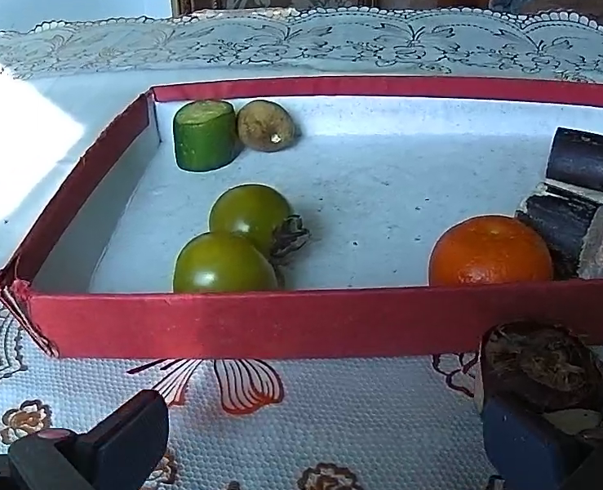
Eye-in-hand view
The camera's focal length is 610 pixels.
1. Depth to pixel x=400, y=438, please.
Approximately 0.170 metres.
2. I need the actual distance from pixel x=134, y=60 to pixel x=239, y=123, not the on-screen one.
Just about 0.251 metres.
3. How far would I have to move to get from pixel x=139, y=162 to pixel x=517, y=45 in a straight line?
Just about 0.391 metres.
4. Pixel x=139, y=162 is how far from the camera?
Pixel x=139, y=162 sits about 0.313 metres away.
5. Hey, which is nearer the camera, pixel x=540, y=294 or pixel x=239, y=123?
The nearer one is pixel x=540, y=294.
6. distance camera pixel x=517, y=45
Close to 0.533 metres.
